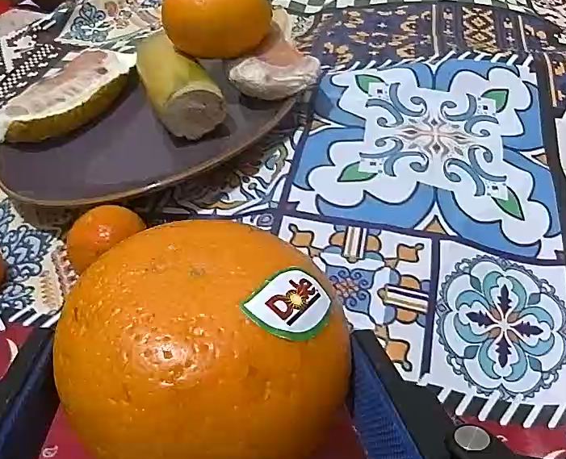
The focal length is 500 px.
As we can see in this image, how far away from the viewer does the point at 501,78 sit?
0.263 meters

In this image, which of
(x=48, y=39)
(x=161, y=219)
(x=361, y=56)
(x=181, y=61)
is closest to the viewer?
(x=161, y=219)

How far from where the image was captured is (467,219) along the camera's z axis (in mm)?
211

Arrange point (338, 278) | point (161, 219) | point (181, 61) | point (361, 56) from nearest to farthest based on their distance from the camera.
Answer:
point (338, 278), point (161, 219), point (181, 61), point (361, 56)

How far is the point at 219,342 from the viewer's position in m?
0.087

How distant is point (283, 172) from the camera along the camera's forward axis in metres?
0.235

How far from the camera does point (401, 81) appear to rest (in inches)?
10.59

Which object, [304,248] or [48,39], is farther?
[48,39]

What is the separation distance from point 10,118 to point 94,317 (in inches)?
9.46

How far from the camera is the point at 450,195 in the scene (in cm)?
22.1

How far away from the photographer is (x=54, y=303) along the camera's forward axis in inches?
8.18

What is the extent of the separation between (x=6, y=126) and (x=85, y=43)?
0.185m

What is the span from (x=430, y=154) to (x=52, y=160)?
8.48 inches

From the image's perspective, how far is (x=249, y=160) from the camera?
0.246 metres

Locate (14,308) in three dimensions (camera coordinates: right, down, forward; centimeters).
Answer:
(-12.4, 3.8, 20.8)

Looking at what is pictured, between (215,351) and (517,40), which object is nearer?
(215,351)

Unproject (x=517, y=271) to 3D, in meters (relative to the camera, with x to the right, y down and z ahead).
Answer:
(0.102, 0.018, 0.199)

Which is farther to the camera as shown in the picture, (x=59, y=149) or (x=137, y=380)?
(x=59, y=149)

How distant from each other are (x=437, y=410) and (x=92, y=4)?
484 millimetres

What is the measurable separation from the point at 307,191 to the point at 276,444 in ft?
0.486

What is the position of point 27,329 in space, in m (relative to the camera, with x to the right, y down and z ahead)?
(-0.112, 0.046, 0.197)

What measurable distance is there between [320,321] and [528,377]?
0.395 ft

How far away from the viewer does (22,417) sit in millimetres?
78
